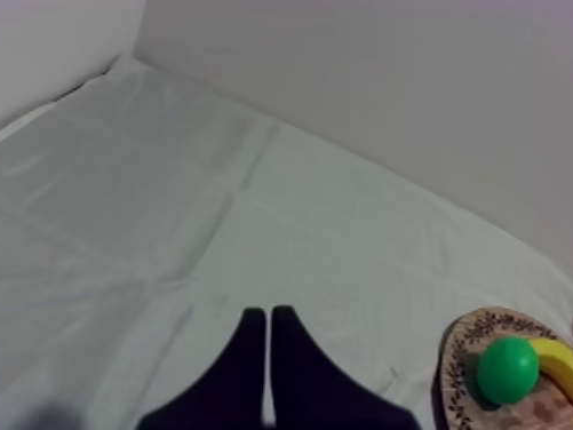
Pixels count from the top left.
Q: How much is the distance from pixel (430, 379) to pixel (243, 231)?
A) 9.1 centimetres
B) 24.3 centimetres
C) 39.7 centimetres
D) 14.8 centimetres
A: B)
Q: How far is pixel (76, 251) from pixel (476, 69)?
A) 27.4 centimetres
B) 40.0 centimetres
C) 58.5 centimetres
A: C)
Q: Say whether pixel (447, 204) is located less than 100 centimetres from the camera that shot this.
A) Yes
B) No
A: A)
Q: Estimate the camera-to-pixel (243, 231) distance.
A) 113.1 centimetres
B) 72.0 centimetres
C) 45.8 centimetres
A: C)
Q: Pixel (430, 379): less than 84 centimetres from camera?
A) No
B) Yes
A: B)
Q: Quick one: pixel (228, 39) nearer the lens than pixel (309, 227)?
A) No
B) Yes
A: A)
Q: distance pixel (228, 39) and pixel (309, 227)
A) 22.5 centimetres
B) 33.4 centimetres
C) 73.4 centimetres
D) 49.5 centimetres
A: B)
